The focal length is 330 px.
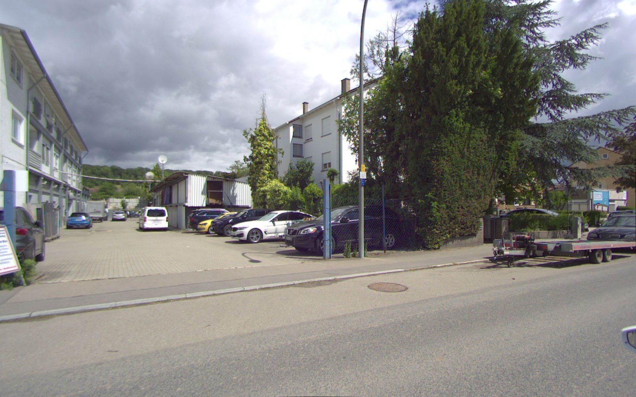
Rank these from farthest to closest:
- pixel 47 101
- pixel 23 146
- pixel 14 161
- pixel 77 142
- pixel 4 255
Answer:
pixel 77 142
pixel 47 101
pixel 23 146
pixel 14 161
pixel 4 255

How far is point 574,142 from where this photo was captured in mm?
13892

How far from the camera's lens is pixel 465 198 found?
1245 cm

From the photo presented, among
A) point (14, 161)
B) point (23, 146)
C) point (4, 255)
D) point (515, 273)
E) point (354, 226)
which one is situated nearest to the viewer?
point (4, 255)

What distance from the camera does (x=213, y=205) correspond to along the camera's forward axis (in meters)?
29.1

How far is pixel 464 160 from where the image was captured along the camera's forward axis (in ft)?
39.3

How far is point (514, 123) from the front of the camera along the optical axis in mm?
13284

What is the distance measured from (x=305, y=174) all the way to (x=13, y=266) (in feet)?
64.2

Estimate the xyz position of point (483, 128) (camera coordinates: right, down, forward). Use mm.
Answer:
(6180, -2635, 12393)

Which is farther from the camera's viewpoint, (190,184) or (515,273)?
(190,184)

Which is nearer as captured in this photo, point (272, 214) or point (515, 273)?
point (515, 273)

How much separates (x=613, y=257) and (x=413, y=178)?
630 cm

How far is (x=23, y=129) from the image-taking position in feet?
62.3

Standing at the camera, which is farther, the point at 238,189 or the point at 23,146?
the point at 238,189

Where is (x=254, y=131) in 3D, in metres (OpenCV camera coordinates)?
(-5.42, -5.47, 26.79)

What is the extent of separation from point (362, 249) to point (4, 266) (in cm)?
834

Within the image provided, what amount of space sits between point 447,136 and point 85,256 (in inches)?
497

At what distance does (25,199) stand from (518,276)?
24704 mm

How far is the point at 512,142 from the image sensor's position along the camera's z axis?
1346cm

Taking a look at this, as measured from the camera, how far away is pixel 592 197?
4369 cm

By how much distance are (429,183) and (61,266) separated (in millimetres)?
11236

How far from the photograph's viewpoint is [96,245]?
1358cm

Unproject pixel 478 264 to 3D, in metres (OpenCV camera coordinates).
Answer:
(4.35, 1.68, 8.99)
